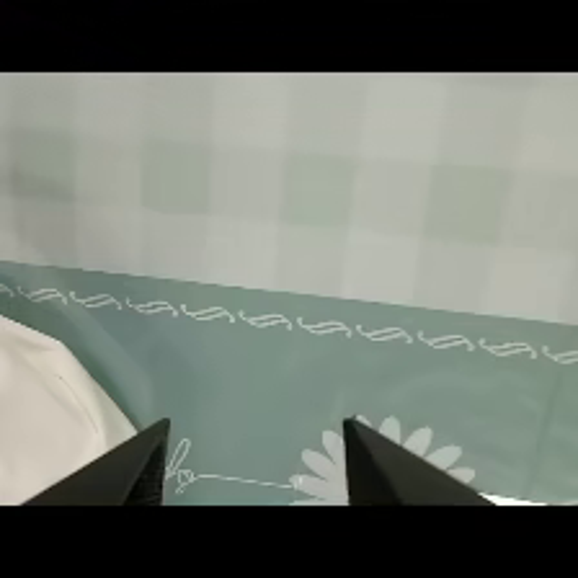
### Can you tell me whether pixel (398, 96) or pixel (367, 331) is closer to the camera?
pixel (398, 96)

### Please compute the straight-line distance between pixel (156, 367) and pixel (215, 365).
0.039 meters

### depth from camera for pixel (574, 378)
0.347 meters

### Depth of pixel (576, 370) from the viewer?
0.345 meters

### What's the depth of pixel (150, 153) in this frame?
0.333 meters

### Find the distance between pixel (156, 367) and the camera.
0.382 meters

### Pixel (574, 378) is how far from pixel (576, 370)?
0.005 meters

